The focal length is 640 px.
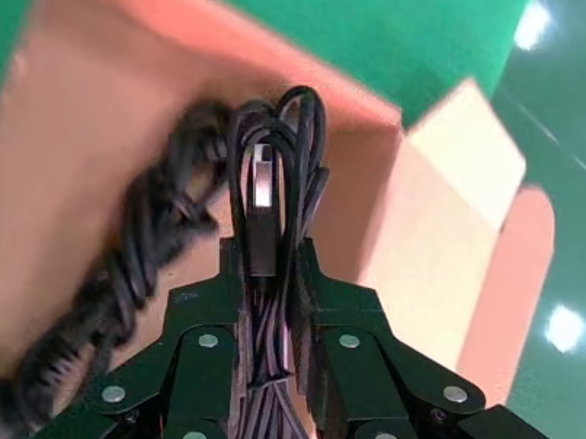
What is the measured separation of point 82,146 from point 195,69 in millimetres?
69

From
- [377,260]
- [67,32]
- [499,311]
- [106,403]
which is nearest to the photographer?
[106,403]

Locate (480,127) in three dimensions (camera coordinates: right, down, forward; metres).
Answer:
(0.113, -0.055, 0.402)

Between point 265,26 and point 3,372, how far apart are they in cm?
21.5

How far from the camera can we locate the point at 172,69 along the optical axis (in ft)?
1.003

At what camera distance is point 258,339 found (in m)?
0.150

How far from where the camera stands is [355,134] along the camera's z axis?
1.185 ft

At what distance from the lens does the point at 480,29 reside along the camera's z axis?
0.434 meters

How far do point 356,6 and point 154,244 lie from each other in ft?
0.597

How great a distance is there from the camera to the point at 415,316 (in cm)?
40.3

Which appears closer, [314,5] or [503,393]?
[314,5]

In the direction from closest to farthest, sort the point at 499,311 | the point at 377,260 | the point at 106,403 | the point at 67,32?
the point at 106,403, the point at 67,32, the point at 377,260, the point at 499,311

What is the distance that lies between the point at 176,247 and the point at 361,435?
0.230 m

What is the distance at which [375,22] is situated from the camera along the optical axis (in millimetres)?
381

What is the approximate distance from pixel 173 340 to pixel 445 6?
1.169 feet

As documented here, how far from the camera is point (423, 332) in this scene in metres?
0.415

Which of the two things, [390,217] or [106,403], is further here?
[390,217]

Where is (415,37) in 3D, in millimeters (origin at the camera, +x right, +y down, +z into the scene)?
(72, -110, 400)

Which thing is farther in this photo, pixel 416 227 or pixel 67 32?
pixel 416 227

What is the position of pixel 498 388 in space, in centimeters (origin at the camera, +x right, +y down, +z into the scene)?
(14.9, 12.5, 47.5)

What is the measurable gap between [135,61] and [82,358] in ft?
0.461

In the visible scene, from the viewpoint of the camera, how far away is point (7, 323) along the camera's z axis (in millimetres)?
269

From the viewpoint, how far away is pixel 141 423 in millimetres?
97
